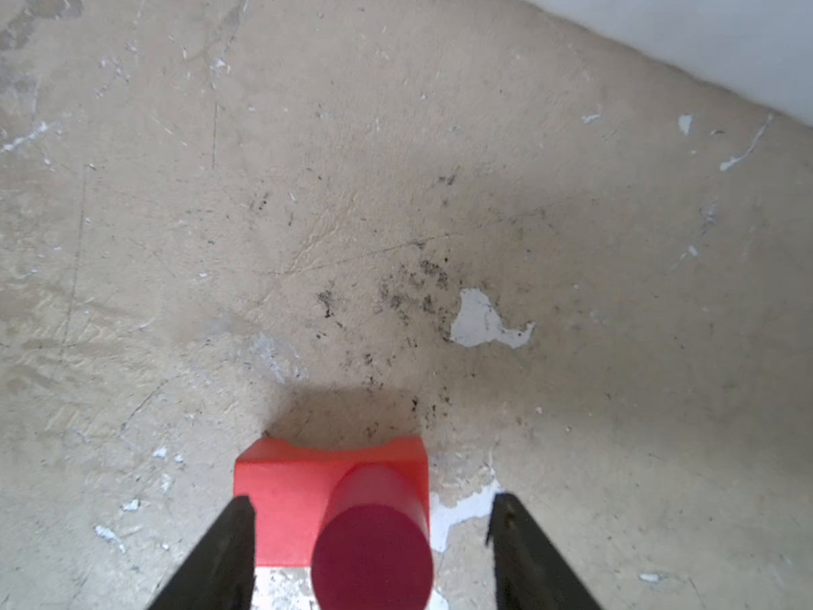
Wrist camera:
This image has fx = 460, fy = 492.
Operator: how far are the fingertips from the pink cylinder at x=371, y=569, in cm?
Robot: 2.2cm
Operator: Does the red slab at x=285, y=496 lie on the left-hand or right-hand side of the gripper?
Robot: left
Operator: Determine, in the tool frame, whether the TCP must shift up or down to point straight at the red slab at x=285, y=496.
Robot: down
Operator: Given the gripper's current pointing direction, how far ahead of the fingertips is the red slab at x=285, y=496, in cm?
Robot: 3.2cm
